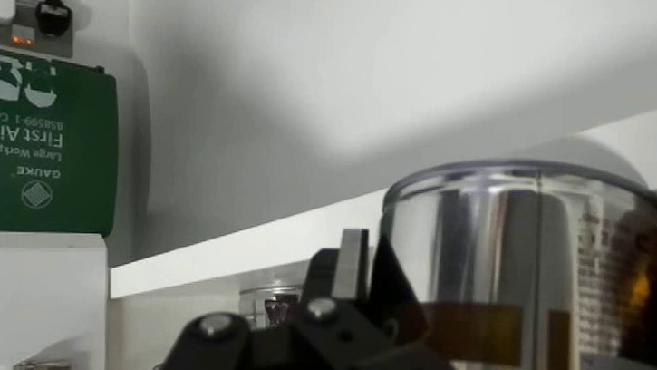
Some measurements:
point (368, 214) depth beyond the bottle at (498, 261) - 0.074 m.
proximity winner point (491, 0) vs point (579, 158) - Point (579, 158).
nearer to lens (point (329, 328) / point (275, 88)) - Point (329, 328).
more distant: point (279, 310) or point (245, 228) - Point (245, 228).
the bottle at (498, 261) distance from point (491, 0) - 0.425 m.
